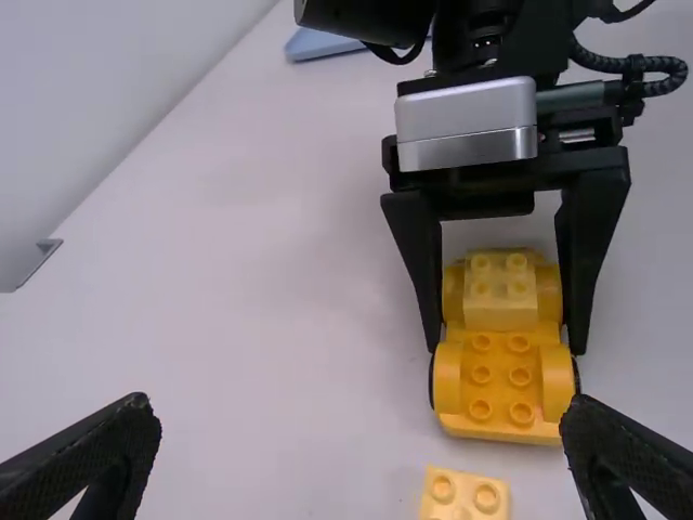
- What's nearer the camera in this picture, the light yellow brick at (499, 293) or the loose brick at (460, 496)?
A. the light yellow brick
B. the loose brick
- B. the loose brick
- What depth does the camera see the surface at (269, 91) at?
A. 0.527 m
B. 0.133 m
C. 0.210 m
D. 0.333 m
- A. 0.527 m
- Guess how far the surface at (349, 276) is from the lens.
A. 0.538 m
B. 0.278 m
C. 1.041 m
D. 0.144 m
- B. 0.278 m
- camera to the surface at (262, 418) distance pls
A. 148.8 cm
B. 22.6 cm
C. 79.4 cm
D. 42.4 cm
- B. 22.6 cm
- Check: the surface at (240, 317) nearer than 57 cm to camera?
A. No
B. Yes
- B. Yes
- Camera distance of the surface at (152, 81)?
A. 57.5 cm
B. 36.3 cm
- A. 57.5 cm
